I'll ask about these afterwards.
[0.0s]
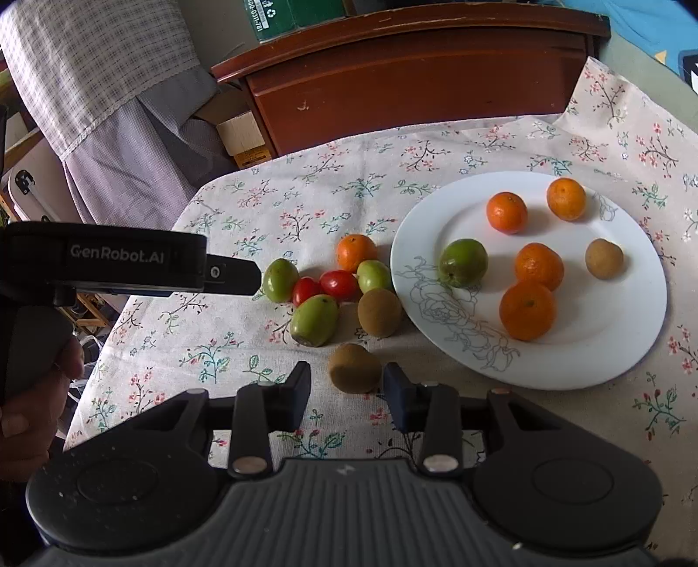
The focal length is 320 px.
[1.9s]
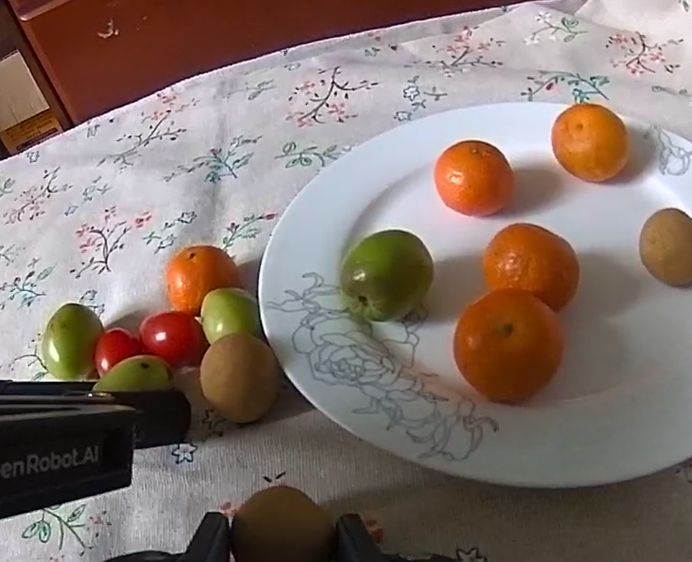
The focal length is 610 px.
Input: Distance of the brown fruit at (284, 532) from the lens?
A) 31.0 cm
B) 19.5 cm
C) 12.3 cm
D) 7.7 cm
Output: C
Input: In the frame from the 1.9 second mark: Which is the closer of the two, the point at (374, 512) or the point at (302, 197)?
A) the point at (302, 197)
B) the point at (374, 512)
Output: B
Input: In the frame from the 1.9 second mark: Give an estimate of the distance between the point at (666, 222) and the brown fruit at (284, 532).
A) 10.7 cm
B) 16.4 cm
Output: B
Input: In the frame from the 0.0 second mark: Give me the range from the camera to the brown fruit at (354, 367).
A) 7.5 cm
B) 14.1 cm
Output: B
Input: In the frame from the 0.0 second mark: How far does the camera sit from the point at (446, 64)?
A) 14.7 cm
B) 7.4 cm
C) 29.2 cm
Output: C
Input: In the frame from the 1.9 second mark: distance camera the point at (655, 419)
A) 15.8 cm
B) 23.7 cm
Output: A
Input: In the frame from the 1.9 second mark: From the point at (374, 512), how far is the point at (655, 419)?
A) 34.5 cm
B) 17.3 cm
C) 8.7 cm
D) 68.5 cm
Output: C
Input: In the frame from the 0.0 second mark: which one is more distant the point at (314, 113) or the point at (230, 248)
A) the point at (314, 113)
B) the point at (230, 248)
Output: A
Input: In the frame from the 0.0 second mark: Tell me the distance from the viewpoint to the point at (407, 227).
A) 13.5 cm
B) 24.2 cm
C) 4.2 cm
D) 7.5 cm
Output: B
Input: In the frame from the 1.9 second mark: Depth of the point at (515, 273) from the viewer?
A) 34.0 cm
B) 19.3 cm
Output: B
